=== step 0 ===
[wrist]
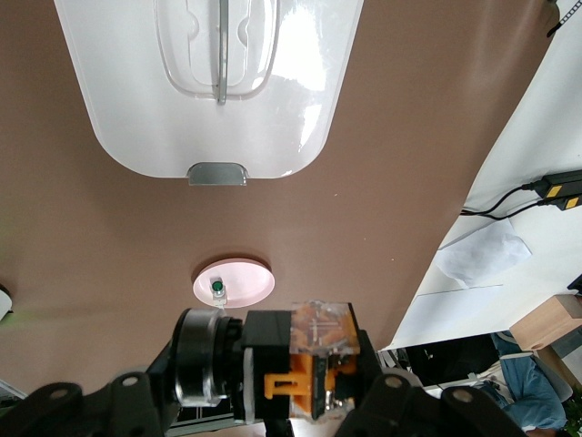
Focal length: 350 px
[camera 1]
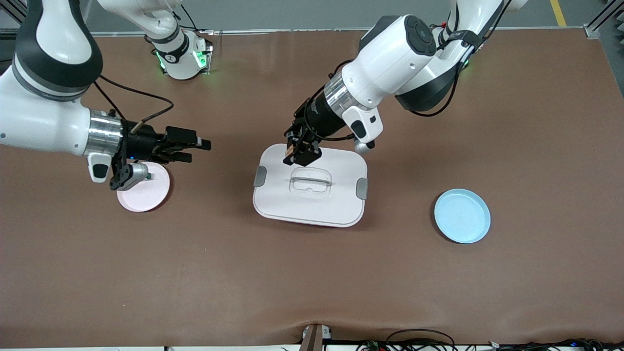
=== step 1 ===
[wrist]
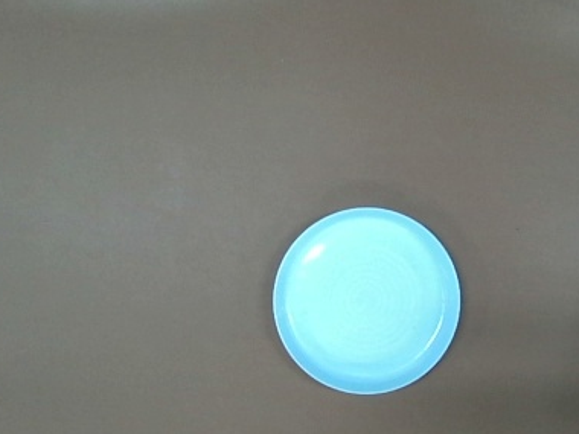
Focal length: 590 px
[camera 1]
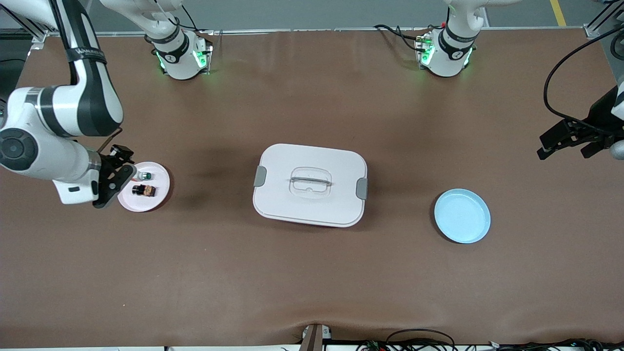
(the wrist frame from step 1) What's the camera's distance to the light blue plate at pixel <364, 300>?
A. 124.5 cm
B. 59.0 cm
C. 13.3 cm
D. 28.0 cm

B

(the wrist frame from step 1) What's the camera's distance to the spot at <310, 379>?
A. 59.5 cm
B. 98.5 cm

A

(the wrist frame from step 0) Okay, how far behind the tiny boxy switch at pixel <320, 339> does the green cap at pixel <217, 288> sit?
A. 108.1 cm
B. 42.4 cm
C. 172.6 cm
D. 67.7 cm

D

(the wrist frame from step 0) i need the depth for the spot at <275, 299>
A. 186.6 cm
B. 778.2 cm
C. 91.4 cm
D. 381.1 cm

C

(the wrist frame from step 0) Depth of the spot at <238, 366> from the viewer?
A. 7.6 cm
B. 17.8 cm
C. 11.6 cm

C

